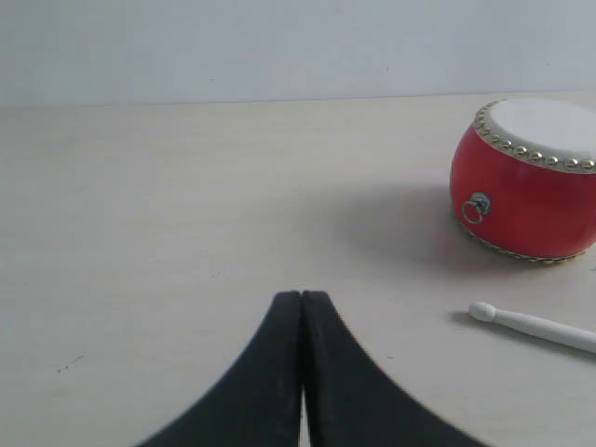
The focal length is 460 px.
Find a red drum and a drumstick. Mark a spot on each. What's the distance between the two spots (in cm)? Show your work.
Red drum: pixel (524, 171), depth ≈ 34.5 cm
Drumstick: pixel (541, 328), depth ≈ 32.8 cm
Gap in the image plane ≈ 11.2 cm
Depth gap = 34.5 - 32.8 = 1.7 cm
Distance = √(gap in the image plane² + depth gap²) = √(11.2² + 1.7²) = 11.3 cm
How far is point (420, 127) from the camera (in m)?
0.601
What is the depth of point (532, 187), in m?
0.346
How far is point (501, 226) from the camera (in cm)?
37.1
